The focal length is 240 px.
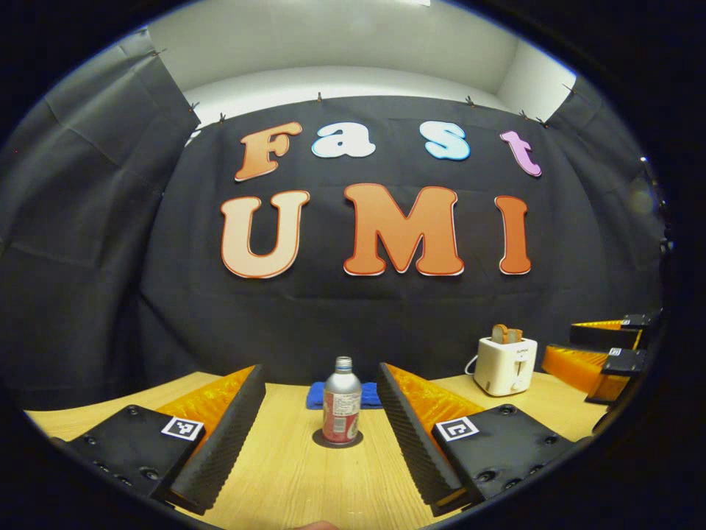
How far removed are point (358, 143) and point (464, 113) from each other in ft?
1.83

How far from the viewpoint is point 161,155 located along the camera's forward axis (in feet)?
1.93

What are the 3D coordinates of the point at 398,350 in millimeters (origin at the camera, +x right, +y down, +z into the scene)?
(122, 243, 553)

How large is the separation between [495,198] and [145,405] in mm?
1111

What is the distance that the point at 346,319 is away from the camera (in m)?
0.55

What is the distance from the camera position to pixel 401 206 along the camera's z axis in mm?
605

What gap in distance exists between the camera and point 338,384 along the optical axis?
277 mm

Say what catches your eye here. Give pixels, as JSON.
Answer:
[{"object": "water bottle", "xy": [341, 407]}]

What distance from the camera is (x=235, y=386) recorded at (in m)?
0.10

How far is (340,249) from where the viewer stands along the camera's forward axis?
571mm

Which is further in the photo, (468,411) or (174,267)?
(174,267)

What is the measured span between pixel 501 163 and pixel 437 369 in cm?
83.7

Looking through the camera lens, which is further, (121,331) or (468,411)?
(121,331)

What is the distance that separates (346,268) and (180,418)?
1.678 feet

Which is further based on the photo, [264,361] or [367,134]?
[367,134]

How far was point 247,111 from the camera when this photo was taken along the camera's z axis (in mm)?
816

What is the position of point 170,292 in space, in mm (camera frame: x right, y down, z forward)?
(-519, 90, 525)

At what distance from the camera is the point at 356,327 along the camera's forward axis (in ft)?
1.80
